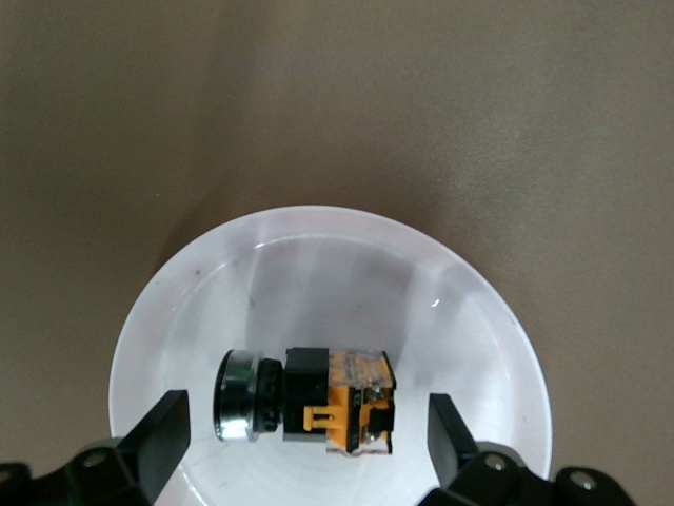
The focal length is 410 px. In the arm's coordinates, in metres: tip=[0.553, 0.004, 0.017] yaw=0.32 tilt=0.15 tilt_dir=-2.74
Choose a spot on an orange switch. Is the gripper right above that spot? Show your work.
Orange switch: at (312, 411)
Going straight down, the gripper lands at: (312, 403)
Error right in the image ≈ 0.003 m
Error up in the image ≈ 0.004 m
Image right, in the arm's axes = (cos(yaw), sin(yaw)) = (cos(0.32), sin(0.32)) = (0.949, 0.315)
Image up, in the arm's axes = (-sin(yaw), cos(yaw)) = (-0.315, 0.949)
Move = error right · image right + error up · image up = 0.003 · (0.949, 0.315) + 0.004 · (-0.315, 0.949) = (0.002, 0.005) m
New position = tip + move = (0.553, 0.004) + (0.002, 0.005) = (0.555, 0.009) m
Length of the move = √(0.002² + 0.005²) = 0.005 m
Lined up (within 0.02 m)? 0.005 < 0.02, so yes
